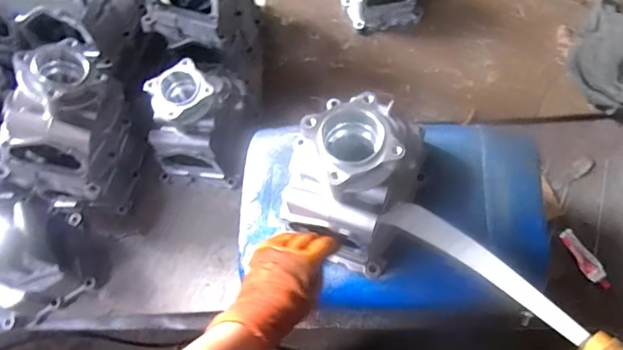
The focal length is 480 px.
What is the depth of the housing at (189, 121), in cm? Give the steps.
Opposite edges: (190, 58), (190, 177)
Physical span ≈ 22.2 cm
Span in the image = 177 - 58 = 119 px
Depth = focal length * physical span / span in the image = 480 * 22.2 / 119 = 89.5 cm
